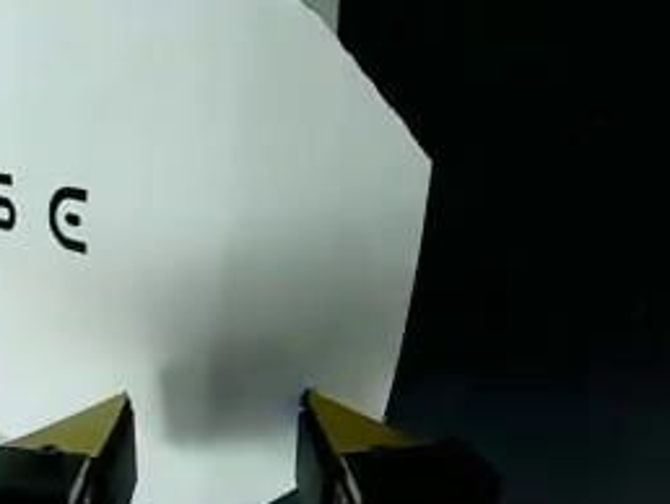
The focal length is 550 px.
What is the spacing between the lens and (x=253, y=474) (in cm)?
12.9

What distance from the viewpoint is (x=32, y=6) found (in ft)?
0.358

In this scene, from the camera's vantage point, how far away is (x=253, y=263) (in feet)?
0.368

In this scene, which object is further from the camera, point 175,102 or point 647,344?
point 647,344

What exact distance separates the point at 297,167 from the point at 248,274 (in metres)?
0.024

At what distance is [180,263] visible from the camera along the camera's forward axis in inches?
4.48

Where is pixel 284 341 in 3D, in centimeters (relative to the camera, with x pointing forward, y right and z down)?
(11.9, -1.1, 2.0)

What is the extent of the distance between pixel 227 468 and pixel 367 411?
0.123 ft

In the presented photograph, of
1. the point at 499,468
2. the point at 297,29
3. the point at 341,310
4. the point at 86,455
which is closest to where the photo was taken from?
the point at 86,455

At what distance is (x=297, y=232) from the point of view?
111mm

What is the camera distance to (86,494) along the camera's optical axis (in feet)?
0.229

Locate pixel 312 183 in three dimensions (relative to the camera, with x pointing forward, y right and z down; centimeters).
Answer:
(10.8, -0.4, -1.4)

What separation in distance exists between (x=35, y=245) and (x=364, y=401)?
0.302ft

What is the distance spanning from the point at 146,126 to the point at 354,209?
4.7 centimetres

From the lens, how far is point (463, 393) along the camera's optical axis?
0.481 ft

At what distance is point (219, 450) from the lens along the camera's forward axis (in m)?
0.126

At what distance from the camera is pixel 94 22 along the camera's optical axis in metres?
0.105

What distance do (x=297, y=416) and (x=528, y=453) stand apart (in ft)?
0.237

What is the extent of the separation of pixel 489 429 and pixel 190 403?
84 millimetres

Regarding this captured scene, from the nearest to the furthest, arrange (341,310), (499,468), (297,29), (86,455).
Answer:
1. (86,455)
2. (297,29)
3. (341,310)
4. (499,468)

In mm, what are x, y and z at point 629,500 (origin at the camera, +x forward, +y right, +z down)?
(140, 95, 77)

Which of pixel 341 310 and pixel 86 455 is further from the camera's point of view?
pixel 341 310
